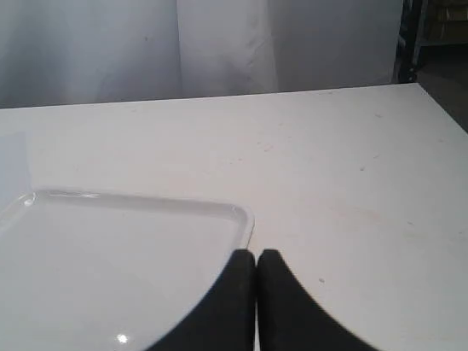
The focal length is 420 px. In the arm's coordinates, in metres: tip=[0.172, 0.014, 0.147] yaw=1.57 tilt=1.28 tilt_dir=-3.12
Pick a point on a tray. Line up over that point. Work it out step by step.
Tray: at (241, 213)
Spot straight below the gripper: below the image
Error right in the image: about -0.014 m
Error up in the image: about 0.246 m
Image right, in the arm's axes = (cos(yaw), sin(yaw)) = (cos(1.57), sin(1.57)) = (0.001, 1.000)
Image up, in the arm's axes = (-sin(yaw), cos(yaw)) = (-1.000, 0.001)
Move = error right * image right + error up * image up = -0.014 * (0.001, 1.000) + 0.246 * (-1.000, 0.001) = (-0.246, -0.014) m
Goal = tip + move = (0.172, 0.014) + (-0.246, -0.014) = (-0.074, 0.000) m
Distance to move = sqrt((-0.246)^2 + (-0.014)^2) = 0.246 m
Lined up to begin with (within 0.02 m)? 0.246 >= 0.02, so no
